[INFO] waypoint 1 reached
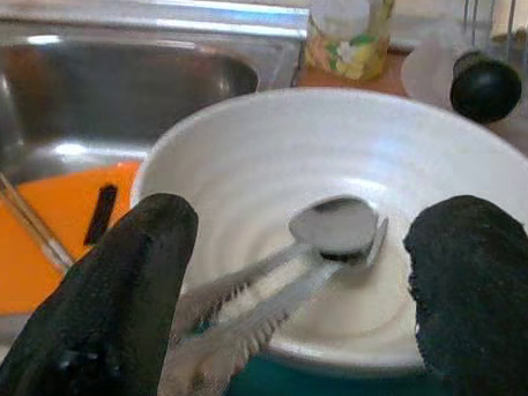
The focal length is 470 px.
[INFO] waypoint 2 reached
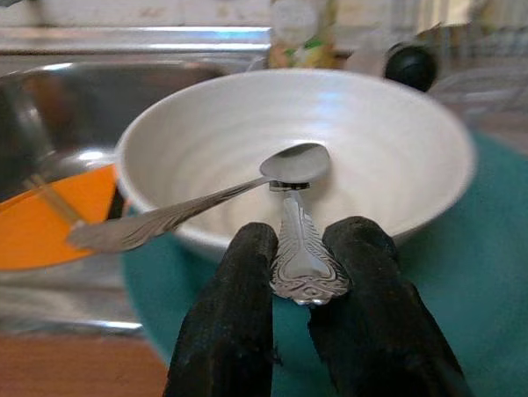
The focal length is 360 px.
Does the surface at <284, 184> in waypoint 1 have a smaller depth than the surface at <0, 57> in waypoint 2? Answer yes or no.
yes
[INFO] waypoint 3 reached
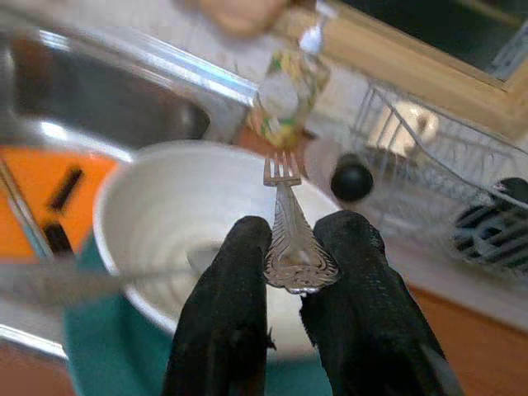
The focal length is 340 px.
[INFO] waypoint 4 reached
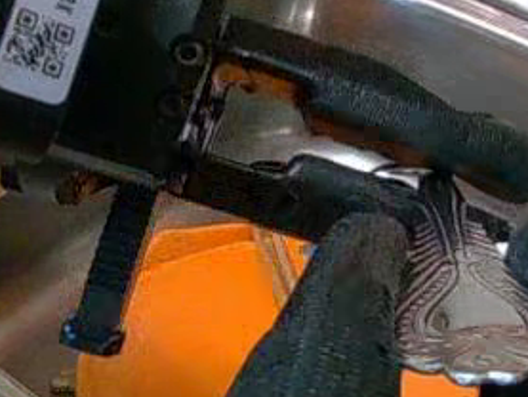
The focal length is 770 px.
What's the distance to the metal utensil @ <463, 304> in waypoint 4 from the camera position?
0.086 metres
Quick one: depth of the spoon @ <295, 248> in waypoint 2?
0.093 metres
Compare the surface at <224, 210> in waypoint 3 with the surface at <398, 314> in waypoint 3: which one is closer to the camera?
the surface at <398, 314> in waypoint 3
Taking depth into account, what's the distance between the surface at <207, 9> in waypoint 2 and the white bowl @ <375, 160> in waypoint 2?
0.450 metres
